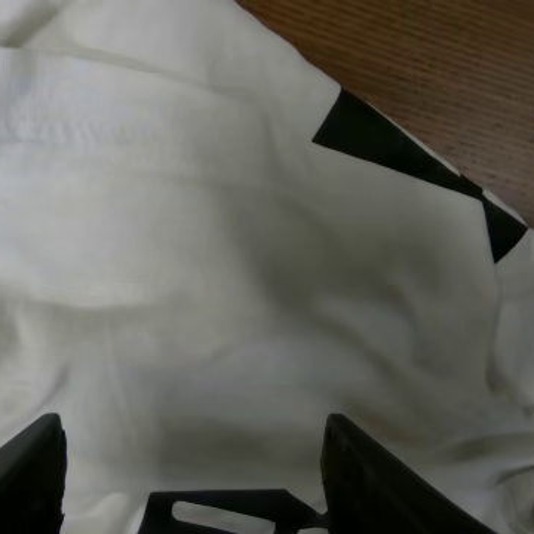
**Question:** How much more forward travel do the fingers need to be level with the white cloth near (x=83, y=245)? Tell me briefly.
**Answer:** Roughly 61 millimetres.

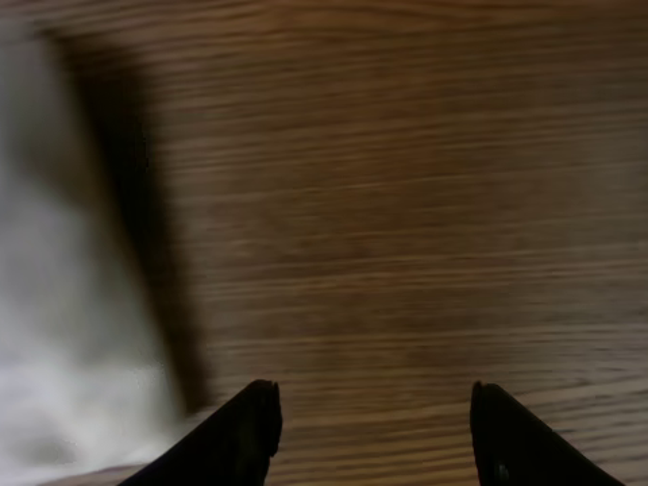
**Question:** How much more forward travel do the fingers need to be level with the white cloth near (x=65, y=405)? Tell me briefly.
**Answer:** Roughly 37 millimetres.

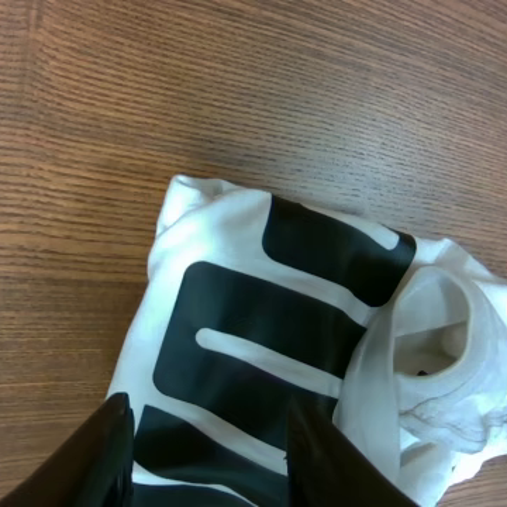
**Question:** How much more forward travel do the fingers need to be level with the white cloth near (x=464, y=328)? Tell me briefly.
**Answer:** Roughly 68 millimetres.

